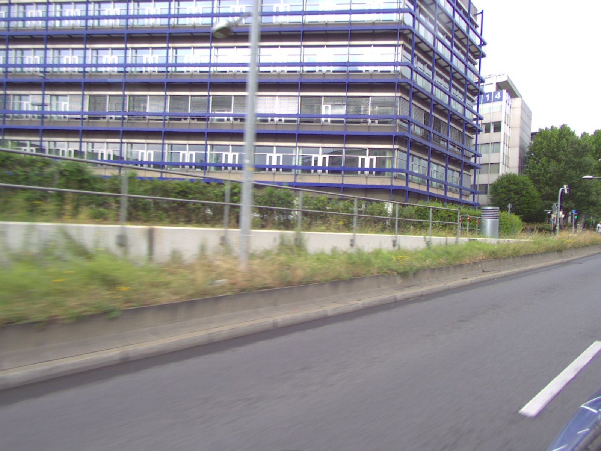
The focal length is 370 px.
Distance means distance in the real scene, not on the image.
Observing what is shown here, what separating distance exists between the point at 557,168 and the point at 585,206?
250 inches

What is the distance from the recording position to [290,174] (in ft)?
95.2

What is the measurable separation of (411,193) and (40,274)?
28.1 meters

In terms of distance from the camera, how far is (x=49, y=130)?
31.3 metres

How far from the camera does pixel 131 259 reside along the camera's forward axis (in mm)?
6427

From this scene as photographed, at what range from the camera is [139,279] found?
16.6 feet

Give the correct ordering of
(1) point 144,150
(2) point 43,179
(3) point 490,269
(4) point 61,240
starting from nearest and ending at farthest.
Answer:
(4) point 61,240 → (2) point 43,179 → (3) point 490,269 → (1) point 144,150

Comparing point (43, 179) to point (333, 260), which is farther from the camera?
point (43, 179)

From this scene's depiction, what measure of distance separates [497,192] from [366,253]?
2217 inches

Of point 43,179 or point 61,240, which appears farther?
point 43,179

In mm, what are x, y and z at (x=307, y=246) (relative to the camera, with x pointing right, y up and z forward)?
(163, -496, 9203)

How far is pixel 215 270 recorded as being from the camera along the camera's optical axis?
647 cm

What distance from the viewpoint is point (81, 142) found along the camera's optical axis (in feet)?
99.8

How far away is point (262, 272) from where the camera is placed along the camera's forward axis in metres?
6.46

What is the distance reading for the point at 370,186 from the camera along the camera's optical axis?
27.5 m

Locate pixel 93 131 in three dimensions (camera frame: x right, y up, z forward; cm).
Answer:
(-1734, 756, 3088)

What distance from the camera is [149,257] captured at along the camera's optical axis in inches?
259

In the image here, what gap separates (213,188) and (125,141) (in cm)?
2163

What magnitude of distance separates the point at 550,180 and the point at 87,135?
6437 cm

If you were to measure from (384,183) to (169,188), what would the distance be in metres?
18.7

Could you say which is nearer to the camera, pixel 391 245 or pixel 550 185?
pixel 391 245

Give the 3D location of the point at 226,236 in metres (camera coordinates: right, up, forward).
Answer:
(-1.52, -0.23, 7.62)

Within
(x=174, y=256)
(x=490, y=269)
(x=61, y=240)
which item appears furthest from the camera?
(x=490, y=269)
